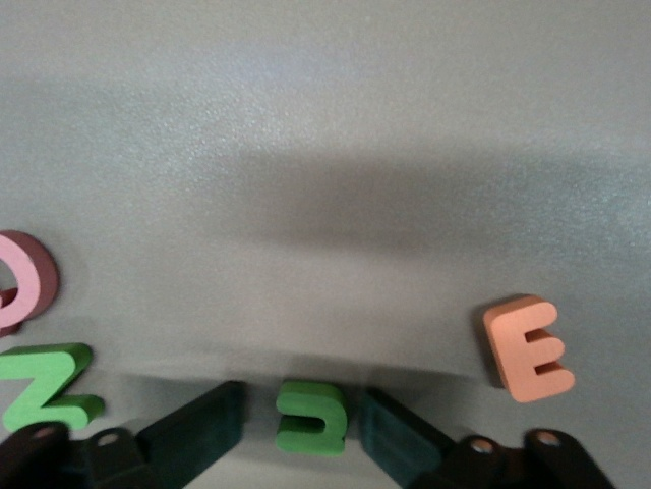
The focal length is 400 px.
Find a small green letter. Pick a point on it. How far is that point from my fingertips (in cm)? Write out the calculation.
Where the fingertips would meet: at (304, 398), depth ~ 16.4 cm
Small green letter: at (313, 415), depth ~ 13.1 cm
Forward = object depth - fingertip depth = 13.1 - 16.4 = -3.3 cm
Right of the fingertips ~ 0.5 cm
Down from the fingertips ~ -0.7 cm
Distance = sqrt(forward**2 + right**2 + down**2) = sqrt((-3.3)**2 + 0.5**2 + (-0.7)**2) = 3.4 cm
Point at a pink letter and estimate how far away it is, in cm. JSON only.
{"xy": [21, 280], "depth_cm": 12.9}
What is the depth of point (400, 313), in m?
0.131
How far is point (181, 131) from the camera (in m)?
0.124
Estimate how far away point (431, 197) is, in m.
0.123
